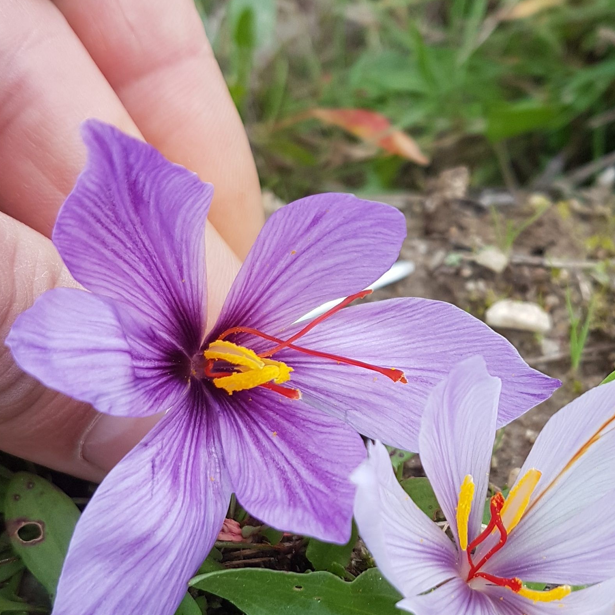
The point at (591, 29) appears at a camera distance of 32.1 centimetres.
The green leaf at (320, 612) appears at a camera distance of 16.2 centimetres.
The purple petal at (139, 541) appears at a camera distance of 14.6 centimetres.
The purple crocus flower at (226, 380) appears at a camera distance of 15.7 centimetres.
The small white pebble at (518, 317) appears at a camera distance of 22.6 centimetres.
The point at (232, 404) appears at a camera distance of 16.4 centimetres.
